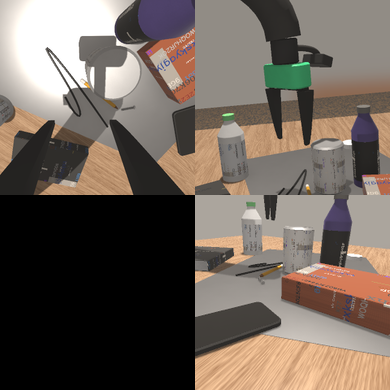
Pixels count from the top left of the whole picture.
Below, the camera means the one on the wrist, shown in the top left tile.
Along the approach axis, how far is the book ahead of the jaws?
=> 0.096 meters.
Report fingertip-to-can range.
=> It measures 0.079 meters.
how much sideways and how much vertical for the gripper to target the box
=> Move 0.180 meters to the right and 0.075 meters up to align with the box.
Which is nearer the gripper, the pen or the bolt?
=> Pretty sure it's the pen.
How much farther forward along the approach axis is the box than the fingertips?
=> Approximately 0.082 meters.
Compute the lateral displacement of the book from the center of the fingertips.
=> It's 0.063 meters to the left.
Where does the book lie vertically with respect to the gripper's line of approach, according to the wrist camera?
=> Move 0.172 meters down.
